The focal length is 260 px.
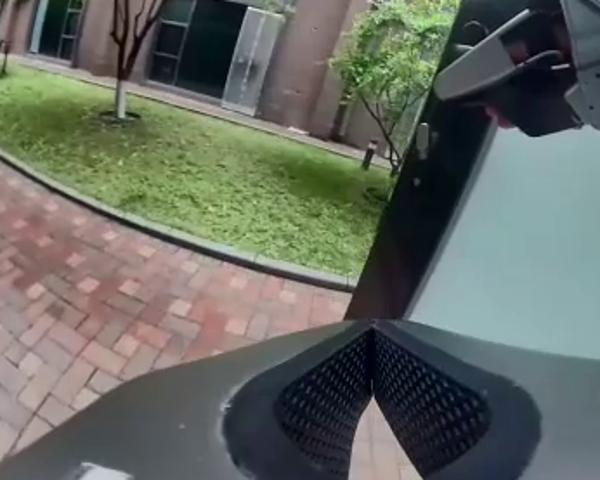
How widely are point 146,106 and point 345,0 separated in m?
4.573

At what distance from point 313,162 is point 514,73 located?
3.734 meters

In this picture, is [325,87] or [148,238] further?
[325,87]

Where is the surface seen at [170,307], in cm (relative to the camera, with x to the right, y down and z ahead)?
(-61.1, 33.0, 125.1)

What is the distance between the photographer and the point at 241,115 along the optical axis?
543.7 cm

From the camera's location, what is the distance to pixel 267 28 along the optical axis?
4766 mm

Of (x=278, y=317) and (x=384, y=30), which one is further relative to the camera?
(x=384, y=30)

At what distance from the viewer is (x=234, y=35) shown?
4965 mm

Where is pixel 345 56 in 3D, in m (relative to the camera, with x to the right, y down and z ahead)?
(0.425, -1.990, 2.361)

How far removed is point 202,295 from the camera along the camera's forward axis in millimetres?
1366

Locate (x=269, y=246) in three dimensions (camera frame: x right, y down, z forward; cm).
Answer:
(-20.3, 4.8, 180.1)

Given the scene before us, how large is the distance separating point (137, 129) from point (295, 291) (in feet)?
9.971

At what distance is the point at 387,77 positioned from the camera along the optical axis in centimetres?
195.2

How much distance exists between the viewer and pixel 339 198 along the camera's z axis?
2768 millimetres

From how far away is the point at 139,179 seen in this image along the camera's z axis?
209.1cm

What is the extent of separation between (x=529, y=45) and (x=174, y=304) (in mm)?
1460

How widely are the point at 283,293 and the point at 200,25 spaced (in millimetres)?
6751

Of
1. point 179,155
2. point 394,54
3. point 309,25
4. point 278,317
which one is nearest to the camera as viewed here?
point 278,317

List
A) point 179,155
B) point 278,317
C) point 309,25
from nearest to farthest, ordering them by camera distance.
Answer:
point 278,317 < point 179,155 < point 309,25

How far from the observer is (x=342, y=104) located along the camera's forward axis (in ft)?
16.766

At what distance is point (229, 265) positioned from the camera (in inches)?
62.69

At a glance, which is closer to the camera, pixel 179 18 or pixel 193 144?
pixel 193 144

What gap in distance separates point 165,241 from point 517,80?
180.2 centimetres
